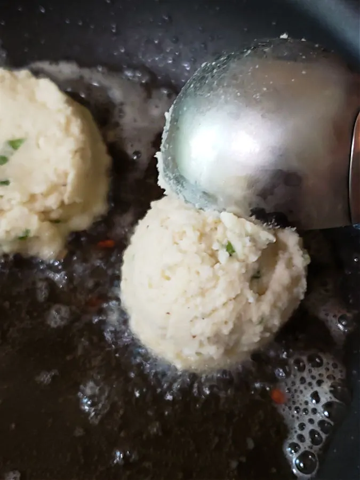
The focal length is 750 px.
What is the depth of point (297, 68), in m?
0.190
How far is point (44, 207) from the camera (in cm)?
23.4
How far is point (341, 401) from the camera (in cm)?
23.3
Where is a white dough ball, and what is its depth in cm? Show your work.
Pixel: (208, 284)
Opposite edges: (122, 282), (304, 286)
Apparent span = sqrt((304 - 122)^2 + (286 - 282)^2) = 182 px
Real span ≈ 5.3 cm
Depth = focal length * real span / apparent span = 750 * 5.3 / 182 = 21.8 cm
